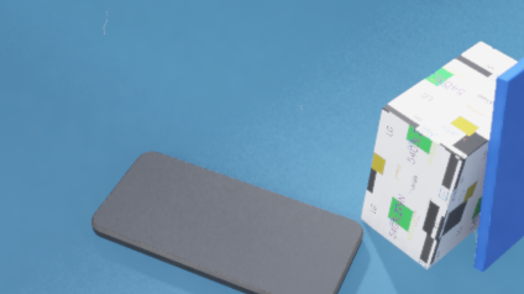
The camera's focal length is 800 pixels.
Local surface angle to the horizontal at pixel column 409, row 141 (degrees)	90
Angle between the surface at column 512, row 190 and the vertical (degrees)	10
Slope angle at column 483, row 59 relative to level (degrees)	0
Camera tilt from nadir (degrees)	46
